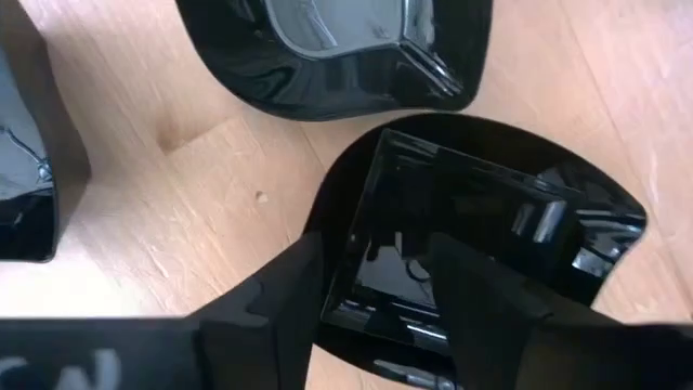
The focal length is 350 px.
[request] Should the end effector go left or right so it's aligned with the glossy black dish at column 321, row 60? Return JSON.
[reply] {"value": "left"}
